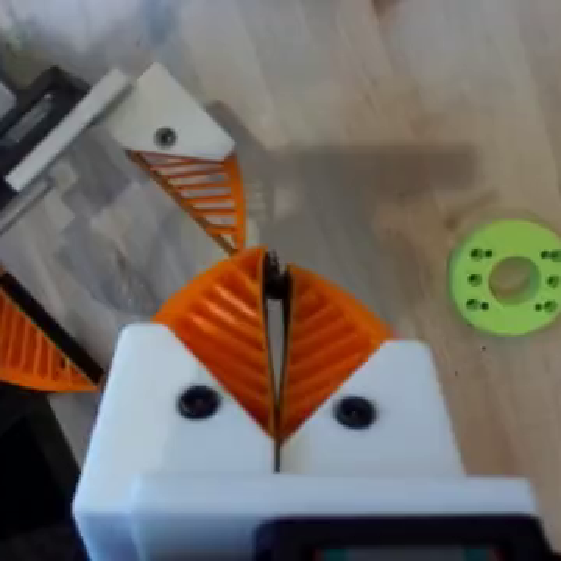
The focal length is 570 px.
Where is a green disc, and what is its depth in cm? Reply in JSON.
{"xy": [510, 262], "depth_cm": 43.0}
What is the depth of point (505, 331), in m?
0.430
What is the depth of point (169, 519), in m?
0.106
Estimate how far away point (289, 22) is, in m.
0.417
